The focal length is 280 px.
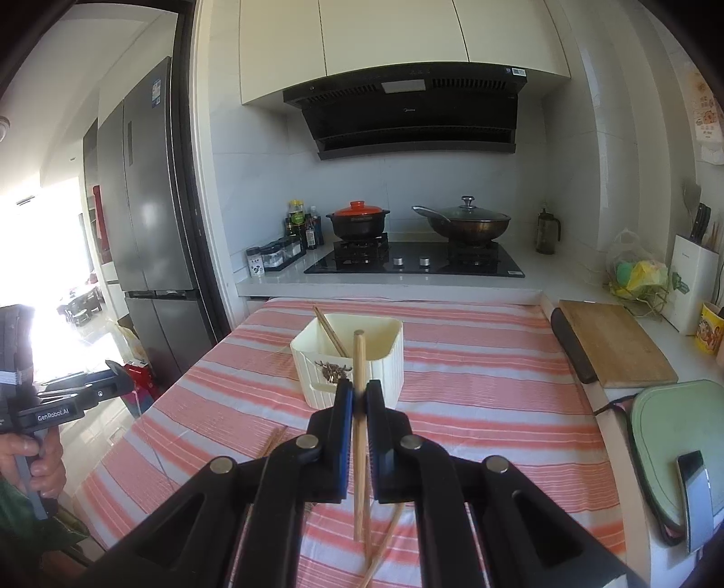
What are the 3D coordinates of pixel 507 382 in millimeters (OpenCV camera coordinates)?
(278, 129, 452)

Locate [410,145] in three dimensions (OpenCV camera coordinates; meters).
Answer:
(0.226, -0.713, 1.019)

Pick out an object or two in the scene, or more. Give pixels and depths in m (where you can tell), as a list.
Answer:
- green lid [671,456]
- utensil holder [346,363]
- wooden chopstick [360,434]: 0.118 m
- wooden cutting board [616,344]

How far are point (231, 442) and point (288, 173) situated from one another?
1.259m

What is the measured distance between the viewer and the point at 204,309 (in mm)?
1003

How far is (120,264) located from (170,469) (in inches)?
55.66

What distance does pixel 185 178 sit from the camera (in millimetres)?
741

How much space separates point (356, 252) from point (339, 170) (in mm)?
499

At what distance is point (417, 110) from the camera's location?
864 mm

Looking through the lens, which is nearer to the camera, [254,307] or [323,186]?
[254,307]

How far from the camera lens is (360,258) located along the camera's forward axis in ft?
3.403

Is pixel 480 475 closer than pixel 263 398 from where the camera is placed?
Yes

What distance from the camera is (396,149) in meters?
1.052

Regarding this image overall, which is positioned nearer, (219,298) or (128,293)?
(219,298)

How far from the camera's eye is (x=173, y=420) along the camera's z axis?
0.436m

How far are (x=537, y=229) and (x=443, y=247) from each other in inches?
17.93

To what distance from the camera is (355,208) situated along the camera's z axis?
101.4 cm

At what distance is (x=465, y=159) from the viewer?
3.422 feet
